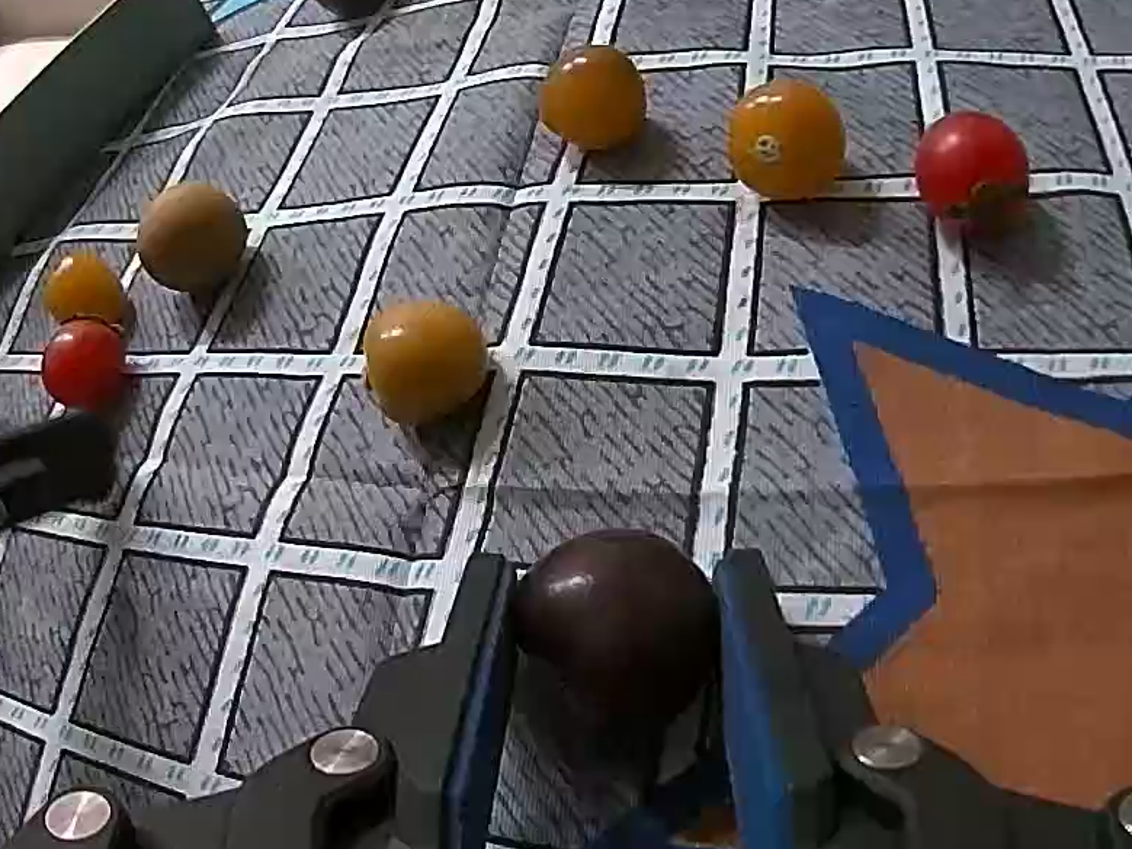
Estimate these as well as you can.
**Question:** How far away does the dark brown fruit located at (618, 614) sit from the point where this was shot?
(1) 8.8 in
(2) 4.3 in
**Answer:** (2)

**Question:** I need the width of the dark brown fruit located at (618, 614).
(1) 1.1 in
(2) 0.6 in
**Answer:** (1)

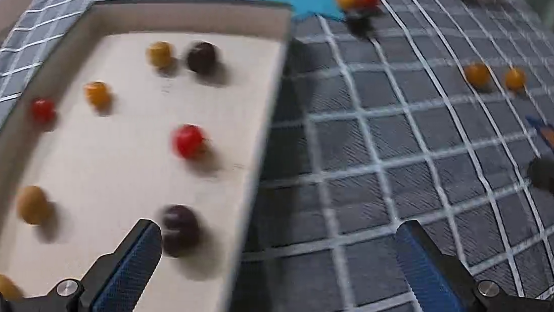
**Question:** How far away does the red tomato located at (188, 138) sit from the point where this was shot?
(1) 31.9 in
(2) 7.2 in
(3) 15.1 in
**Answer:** (2)

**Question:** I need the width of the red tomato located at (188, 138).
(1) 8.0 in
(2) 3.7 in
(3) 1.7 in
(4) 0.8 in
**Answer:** (4)

